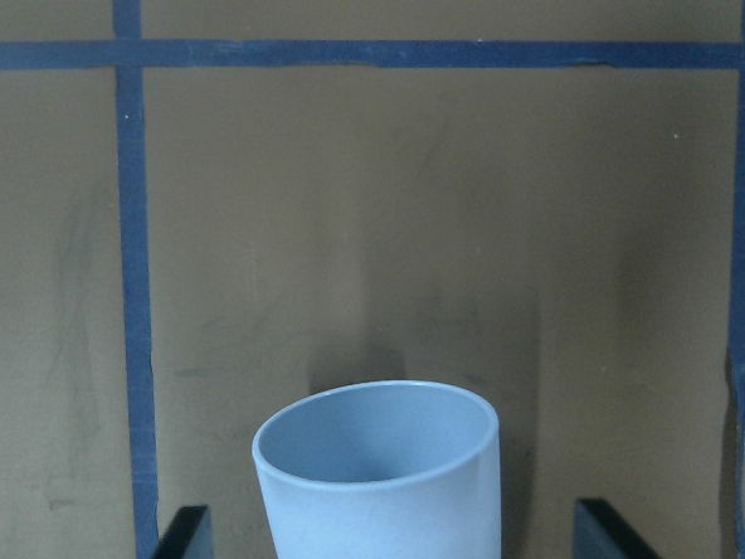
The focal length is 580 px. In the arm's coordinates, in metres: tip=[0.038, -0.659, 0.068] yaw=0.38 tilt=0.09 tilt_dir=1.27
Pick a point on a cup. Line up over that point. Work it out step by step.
Cup: pixel (413, 531)
Going straight down, the gripper lands at: (388, 514)
Offset right in the image ≈ 0.006 m
Offset up in the image ≈ -0.004 m
Image right, in the arm's axes = (cos(yaw), sin(yaw)) = (cos(0.38), sin(0.38)) = (0.929, 0.371)
Image up, in the arm's axes = (-sin(yaw), cos(yaw)) = (-0.371, 0.929)
Move = offset right · image right + offset up · image up = 0.006 · (0.929, 0.371) + (-0.004) · (-0.371, 0.929) = (0.007, -0.001) m
Target = tip + move = (0.038, -0.659) + (0.007, -0.001) = (0.045, -0.660) m
Length of the move = √(0.007² + (-0.001)²) = 0.007 m
Lined up before moving (within 0.02 m)? 0.007 < 0.02, so yes
